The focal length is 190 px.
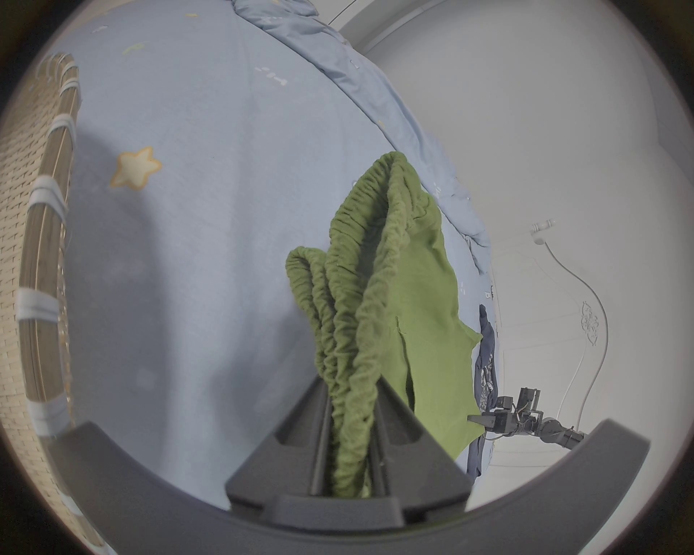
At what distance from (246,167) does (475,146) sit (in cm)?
164.2

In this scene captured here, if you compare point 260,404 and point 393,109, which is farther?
point 393,109

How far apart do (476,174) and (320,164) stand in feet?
5.48

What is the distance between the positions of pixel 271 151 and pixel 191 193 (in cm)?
8.6

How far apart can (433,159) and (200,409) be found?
2.140 ft

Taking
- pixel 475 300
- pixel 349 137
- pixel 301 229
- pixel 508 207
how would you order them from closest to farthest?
pixel 301 229
pixel 349 137
pixel 475 300
pixel 508 207

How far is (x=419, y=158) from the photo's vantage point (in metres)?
0.44

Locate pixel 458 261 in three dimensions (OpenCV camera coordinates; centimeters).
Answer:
(33.3, -5.0, 50.9)

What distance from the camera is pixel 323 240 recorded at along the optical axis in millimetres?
164

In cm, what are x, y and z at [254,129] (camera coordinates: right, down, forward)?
(-8.8, -14.0, 13.5)

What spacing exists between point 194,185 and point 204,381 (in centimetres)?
12.4

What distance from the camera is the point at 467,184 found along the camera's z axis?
131.8 cm

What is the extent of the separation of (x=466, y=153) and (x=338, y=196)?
1565 millimetres

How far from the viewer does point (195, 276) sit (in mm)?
90

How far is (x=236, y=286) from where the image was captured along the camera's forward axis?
10.6cm

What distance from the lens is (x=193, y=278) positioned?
89 mm

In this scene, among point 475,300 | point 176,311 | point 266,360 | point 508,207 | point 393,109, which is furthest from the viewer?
point 508,207

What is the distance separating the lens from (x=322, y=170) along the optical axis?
187 mm

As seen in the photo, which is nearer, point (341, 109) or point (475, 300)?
point (341, 109)

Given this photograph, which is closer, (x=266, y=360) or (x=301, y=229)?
(x=266, y=360)

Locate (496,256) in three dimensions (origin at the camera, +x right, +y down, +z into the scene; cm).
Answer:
(102.6, -14.5, 107.1)

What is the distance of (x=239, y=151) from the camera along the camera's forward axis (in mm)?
123

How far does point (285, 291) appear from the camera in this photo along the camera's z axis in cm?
12.8
